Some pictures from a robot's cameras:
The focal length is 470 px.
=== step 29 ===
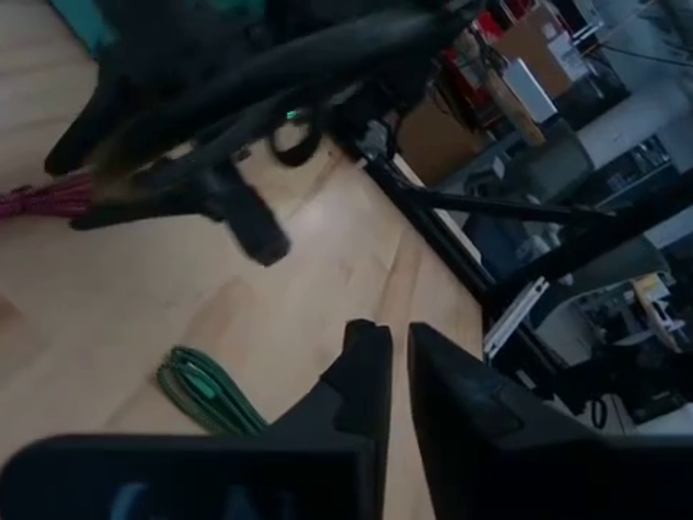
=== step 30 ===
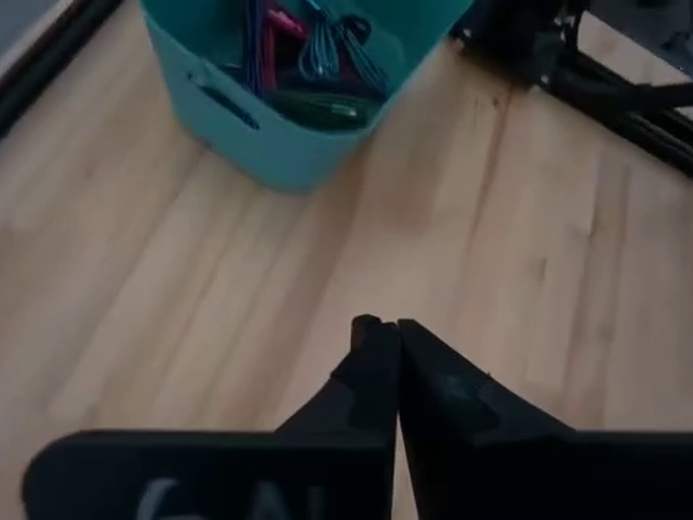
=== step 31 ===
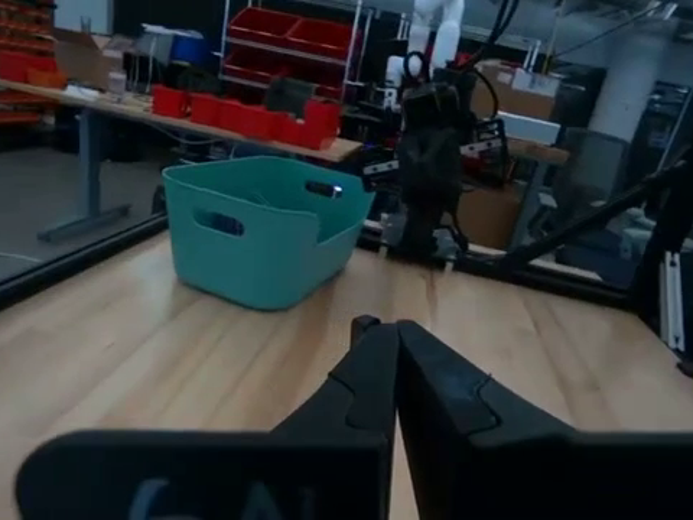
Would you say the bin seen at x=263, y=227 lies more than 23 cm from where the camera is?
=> Yes.
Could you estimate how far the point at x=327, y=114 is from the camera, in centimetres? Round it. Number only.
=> 207
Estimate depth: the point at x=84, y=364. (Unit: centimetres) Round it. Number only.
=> 39
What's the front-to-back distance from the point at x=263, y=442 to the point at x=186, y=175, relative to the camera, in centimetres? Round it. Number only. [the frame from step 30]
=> 37
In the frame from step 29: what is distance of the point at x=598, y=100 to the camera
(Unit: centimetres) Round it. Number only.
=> 447
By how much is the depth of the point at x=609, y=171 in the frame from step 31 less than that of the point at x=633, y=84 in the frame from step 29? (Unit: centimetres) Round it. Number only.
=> 156
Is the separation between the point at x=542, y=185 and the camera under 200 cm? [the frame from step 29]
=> No.
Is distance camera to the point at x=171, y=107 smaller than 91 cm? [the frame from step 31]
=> No.
